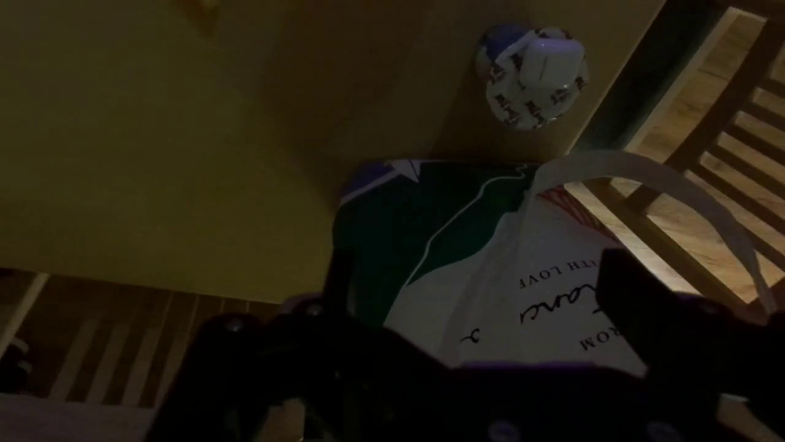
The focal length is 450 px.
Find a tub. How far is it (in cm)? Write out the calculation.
Position in the image: (513, 100)
Edges: (527, 130), (534, 29)
Apparent size = √((534 - 527)² + (130 - 29)²) = 101 px
Actual size ≈ 9.5 cm
Depth = focal length · actual size / apparent size = 450 · 9.5 / 101 = 42.3 cm
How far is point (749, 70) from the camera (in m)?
0.82
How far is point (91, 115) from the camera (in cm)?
46.0
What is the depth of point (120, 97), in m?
0.45
